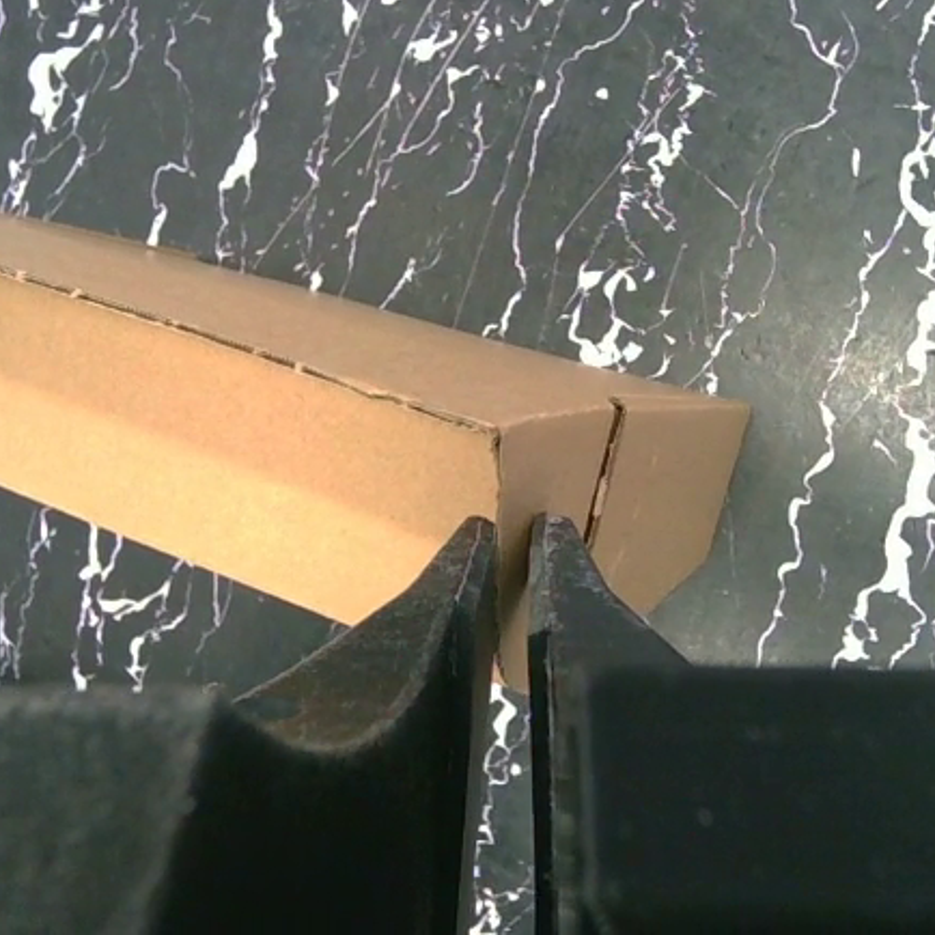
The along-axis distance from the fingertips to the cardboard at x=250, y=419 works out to 1.8 inches.
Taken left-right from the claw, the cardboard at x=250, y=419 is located 2.2 inches to the left.
